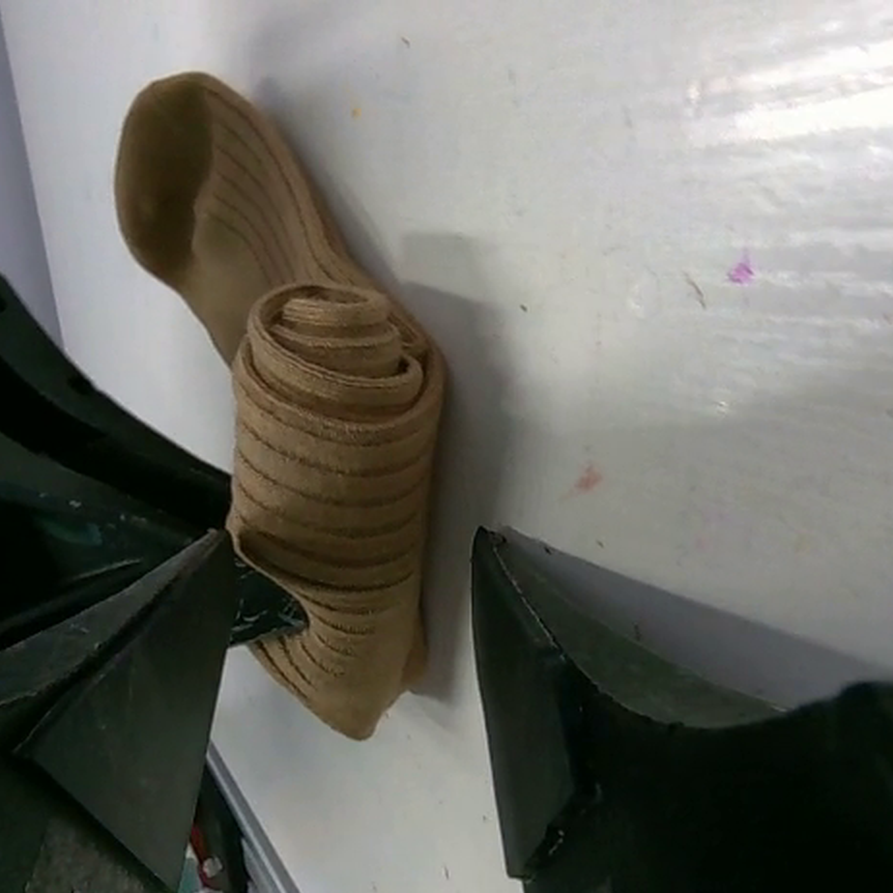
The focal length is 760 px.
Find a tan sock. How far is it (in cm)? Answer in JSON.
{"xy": [337, 375], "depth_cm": 13.8}
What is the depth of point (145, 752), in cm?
9.5
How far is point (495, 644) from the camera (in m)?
0.114
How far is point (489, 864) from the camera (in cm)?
17.9
